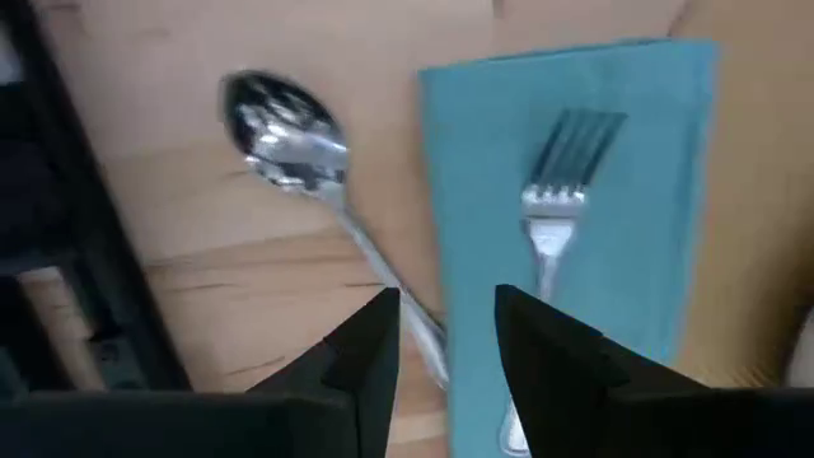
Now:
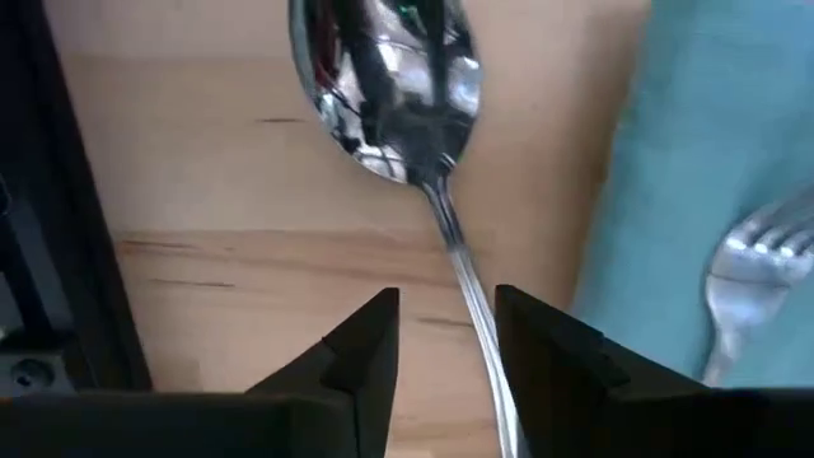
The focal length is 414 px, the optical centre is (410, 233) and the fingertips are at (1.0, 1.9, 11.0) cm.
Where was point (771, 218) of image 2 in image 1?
[550, 174]
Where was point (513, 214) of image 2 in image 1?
[387, 205]
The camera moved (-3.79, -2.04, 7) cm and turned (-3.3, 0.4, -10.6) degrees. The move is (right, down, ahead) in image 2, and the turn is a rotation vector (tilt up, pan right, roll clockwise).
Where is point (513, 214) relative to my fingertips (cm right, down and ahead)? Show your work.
Match in image 1: (387, 205)
Lens distortion: small
Without the rotation = (387, 205) rotated by (3.3, -0.4, 10.6) degrees = (392, 177)
Parallax in x = 392 - 513 = -121 px
Pixels from centre = 392 - 410 = -18 px
Depth = (focal length * move right - pixels from centre * move ahead) / parallax = (414 * (-3.79) - (-18) * 7) / (-121) = (-1569.06 - (-126)) / (-121) = -1443.06 / (-121) = 11.9 cm
Right of the camera = (x - centre x) * depth / focal length = (513 - 410) * 11.9 / 414 = 3.0 cm
Down from the camera = (y - centre y) * depth / focal length = (214 - 233) * 11.9 / 414 = -0.5 cm
Offset = (right, down, depth) - fingertips = (3.0, -0.5, 11.9) - (1.0, 1.9, 11.0) = (2.0, -2.4, 0.9) cm
Between the fingers? no
